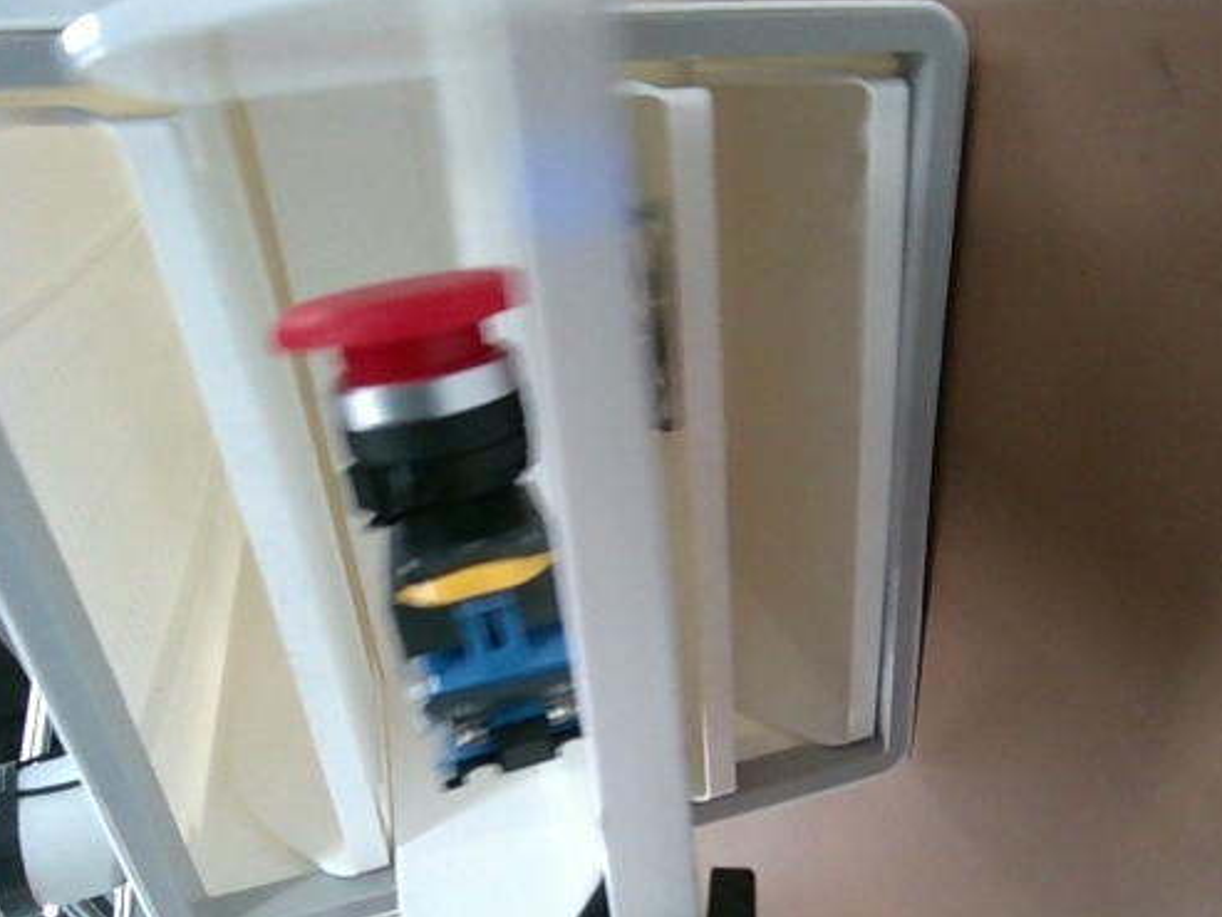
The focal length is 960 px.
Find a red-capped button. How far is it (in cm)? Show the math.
Position in the image: (407, 330)
Edge pixels: (290, 350), (486, 317)
Size in the image = √((486 - 290)² + (350 - 317)²) = 199 px
Actual size ≈ 2.9 cm
Distance from the camera = focal length × actual size / size in the image = 960 × 2.9 / 199 = 14.0 cm
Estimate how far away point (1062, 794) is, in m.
0.310
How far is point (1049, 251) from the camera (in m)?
0.268
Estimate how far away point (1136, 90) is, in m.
0.227
